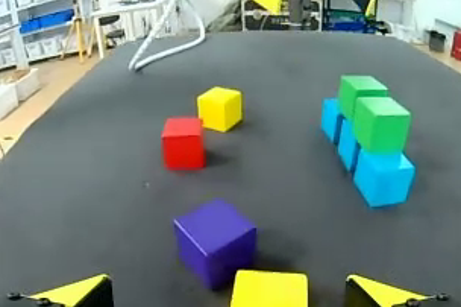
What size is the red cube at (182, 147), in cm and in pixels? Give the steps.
True size ≈ 4.0 cm
Edges: (180, 118), (185, 169)
Size in the image = √((185 − 180)² + (169 − 118)²) = 51 px
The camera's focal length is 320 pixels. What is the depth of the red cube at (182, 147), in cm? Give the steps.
Distance = focal length × true size / size in the image = 320 × 4.0 / 51 = 25.1 cm
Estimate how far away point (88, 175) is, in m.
0.244
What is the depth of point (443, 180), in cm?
22.4
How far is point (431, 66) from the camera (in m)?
0.501
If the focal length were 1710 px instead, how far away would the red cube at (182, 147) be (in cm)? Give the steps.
Distance = focal length × true size / size in the image = 1710 × 4.0 / 51 = 134.1 cm
